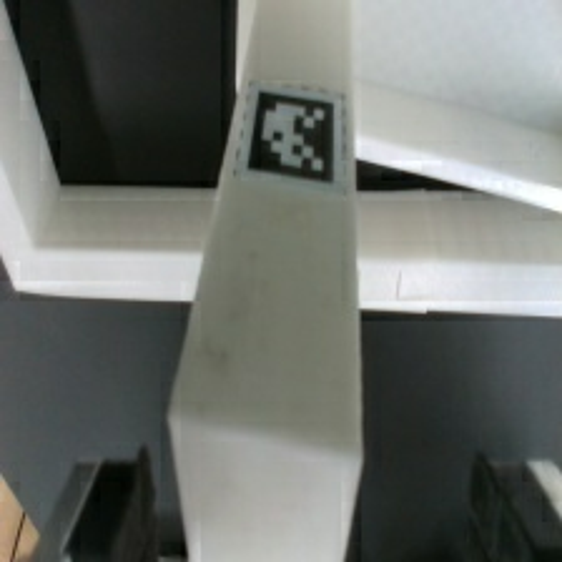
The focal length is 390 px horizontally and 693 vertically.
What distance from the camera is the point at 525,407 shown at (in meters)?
0.278

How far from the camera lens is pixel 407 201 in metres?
0.208

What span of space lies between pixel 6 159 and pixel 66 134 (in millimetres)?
32

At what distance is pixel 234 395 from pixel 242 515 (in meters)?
0.014

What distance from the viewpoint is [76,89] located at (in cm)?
19.9

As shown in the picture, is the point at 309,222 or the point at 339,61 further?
the point at 339,61

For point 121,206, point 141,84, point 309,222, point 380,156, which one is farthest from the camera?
point 121,206

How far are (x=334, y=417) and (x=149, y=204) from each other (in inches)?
6.93

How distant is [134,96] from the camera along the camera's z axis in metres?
0.198

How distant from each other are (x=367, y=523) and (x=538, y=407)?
152mm

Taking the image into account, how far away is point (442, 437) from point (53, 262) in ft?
0.875

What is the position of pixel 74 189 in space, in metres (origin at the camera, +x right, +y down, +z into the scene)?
(-0.118, -0.027, 0.222)

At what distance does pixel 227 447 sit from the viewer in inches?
2.46

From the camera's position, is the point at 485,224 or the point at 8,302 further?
the point at 8,302

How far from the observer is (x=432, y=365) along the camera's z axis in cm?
26.7

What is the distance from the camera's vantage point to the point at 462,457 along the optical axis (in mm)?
309

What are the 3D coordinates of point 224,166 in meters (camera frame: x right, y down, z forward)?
(-0.014, -0.014, 0.090)

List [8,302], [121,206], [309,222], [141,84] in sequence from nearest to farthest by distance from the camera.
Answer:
[309,222]
[141,84]
[121,206]
[8,302]

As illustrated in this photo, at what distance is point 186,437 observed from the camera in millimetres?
62

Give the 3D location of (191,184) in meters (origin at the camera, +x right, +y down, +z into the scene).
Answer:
(-0.051, -0.029, 0.218)

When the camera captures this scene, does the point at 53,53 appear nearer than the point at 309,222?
No

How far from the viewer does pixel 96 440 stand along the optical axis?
1.107 ft

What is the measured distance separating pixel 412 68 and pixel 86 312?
0.731 feet
